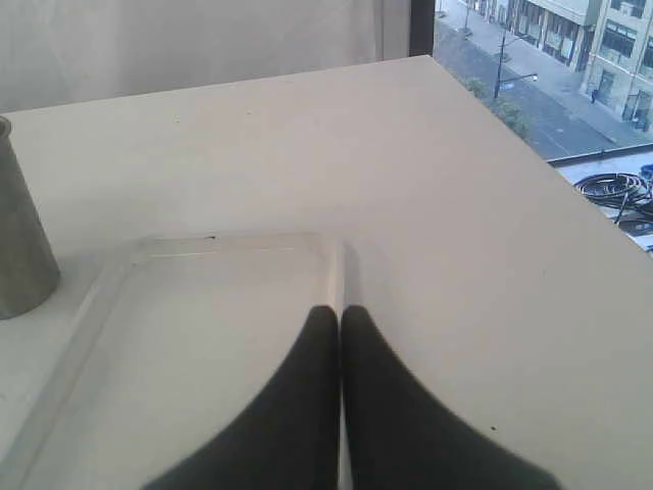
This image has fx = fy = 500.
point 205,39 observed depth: 0.75 m.
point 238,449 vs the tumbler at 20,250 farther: The tumbler at 20,250.
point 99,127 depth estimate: 0.64 m.
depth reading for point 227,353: 0.33 m.
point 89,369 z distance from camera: 0.32 m.
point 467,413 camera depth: 0.28 m.
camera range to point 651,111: 1.94 m.
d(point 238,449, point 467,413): 0.25 m.
